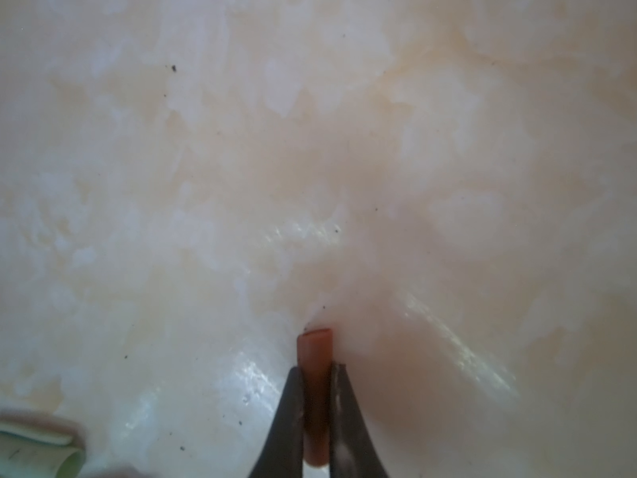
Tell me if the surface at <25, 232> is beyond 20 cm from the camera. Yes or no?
No
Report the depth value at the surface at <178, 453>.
Approx. 11.5 cm
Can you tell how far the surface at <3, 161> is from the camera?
Approx. 12.5 cm
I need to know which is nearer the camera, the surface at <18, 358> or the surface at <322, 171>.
The surface at <322, 171>
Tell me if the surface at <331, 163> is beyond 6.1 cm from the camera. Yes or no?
Yes
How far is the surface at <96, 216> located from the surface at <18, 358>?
Approx. 7.7 cm
